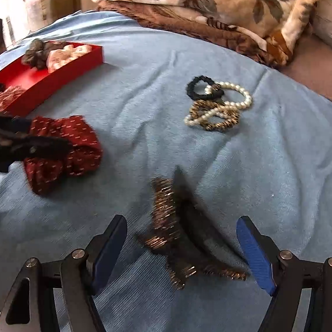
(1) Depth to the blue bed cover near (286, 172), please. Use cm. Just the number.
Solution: 17.5
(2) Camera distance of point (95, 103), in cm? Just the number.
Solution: 22.2
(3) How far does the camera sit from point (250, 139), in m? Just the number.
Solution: 0.202
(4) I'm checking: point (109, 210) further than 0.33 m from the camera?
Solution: no
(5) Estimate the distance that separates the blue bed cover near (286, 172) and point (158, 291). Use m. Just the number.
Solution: 0.184
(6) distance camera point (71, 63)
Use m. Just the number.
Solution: 0.229
